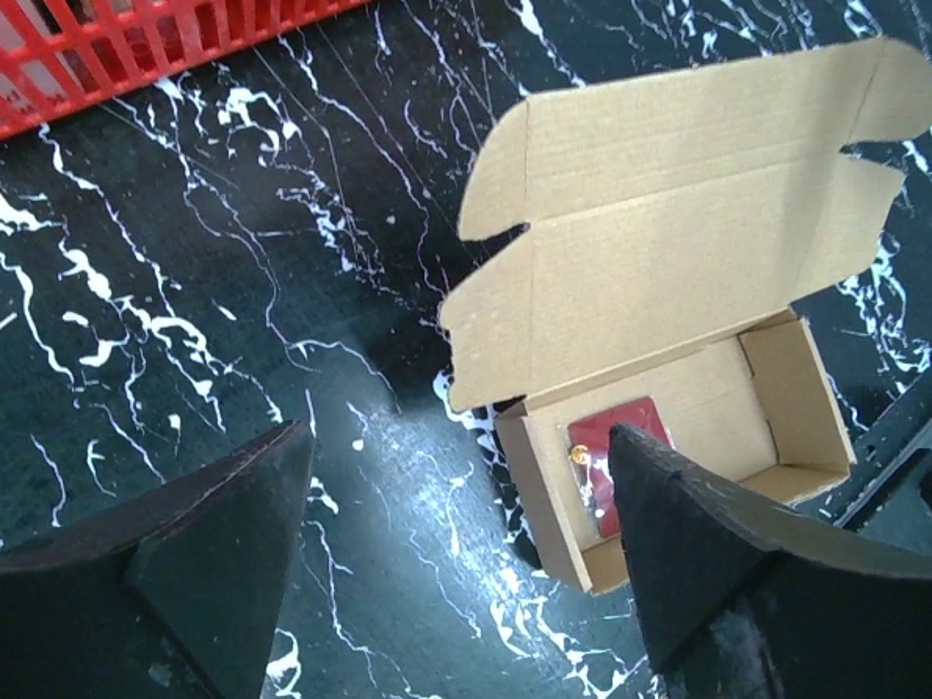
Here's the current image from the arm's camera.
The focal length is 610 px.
[request] How far is it, along the gripper's heading, from the fingertips to the red packet? Roughly is fine.
[reply] Approx. 5 in.
[request] does the box at (689, 201) fall within 5.5 in of gripper tips
Answer yes or no.
[reply] no
[request] Please say if the red packet is on the left or right of the tool.
[reply] Right, that's it.
